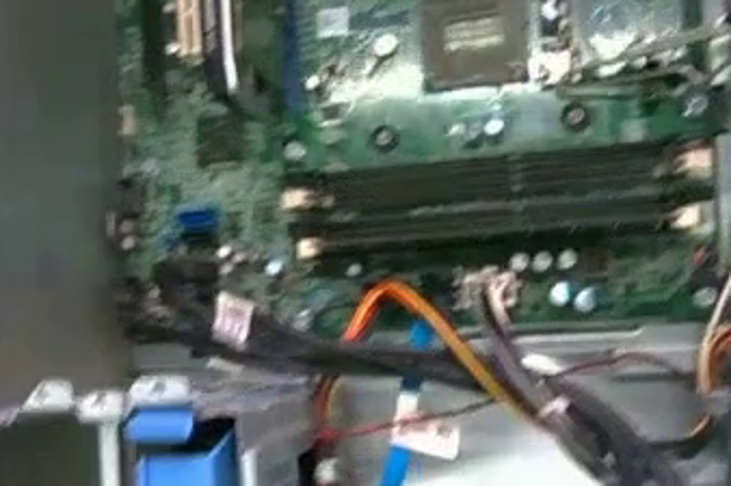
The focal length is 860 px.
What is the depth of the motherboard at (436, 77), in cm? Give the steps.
True size ≈ 24.9 cm
Opposite edges: (122, 77), (723, 77)
Size in pixels = 723 − 122 = 601 px
Distance = focal length × true size ÷ size in pixels = 860 × 24.9 ÷ 601 = 35.6 cm
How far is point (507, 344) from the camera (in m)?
0.295
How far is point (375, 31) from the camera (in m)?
0.356
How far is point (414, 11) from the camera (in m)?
0.352
